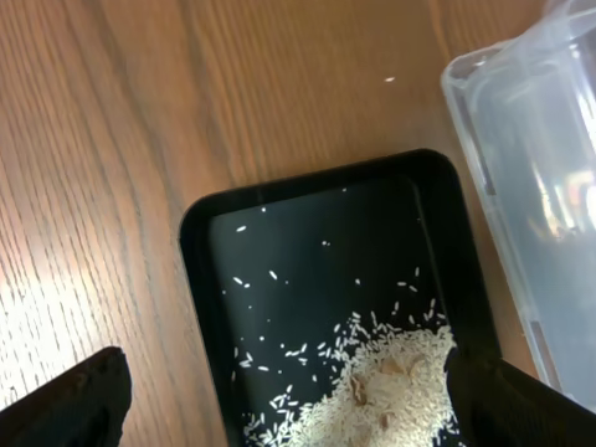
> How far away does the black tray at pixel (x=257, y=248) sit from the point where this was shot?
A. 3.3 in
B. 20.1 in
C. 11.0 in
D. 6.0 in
C. 11.0 in
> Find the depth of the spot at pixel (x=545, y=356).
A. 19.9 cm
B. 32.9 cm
B. 32.9 cm
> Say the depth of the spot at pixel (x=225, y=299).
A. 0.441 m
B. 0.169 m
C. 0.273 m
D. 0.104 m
C. 0.273 m
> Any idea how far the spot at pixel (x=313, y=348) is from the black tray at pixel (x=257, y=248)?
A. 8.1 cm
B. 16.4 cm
A. 8.1 cm
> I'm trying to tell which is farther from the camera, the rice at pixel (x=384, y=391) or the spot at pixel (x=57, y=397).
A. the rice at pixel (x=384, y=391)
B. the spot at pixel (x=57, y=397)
A. the rice at pixel (x=384, y=391)
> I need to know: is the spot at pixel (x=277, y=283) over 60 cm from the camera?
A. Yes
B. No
B. No
